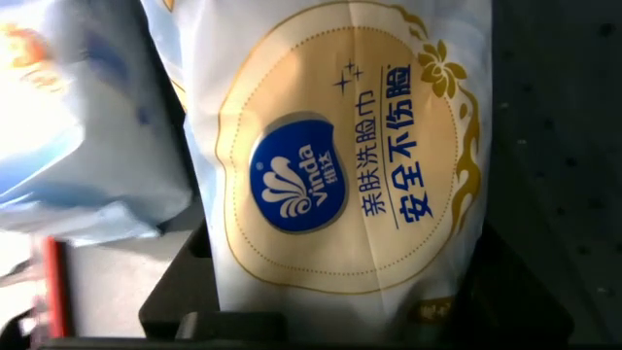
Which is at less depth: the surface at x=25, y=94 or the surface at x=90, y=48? the surface at x=25, y=94
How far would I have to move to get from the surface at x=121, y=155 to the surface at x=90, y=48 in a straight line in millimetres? around 42 millimeters
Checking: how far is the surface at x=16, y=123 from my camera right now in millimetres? around 100 millimeters
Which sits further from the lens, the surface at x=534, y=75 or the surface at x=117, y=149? the surface at x=534, y=75
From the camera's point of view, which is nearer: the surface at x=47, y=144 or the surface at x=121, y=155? the surface at x=47, y=144
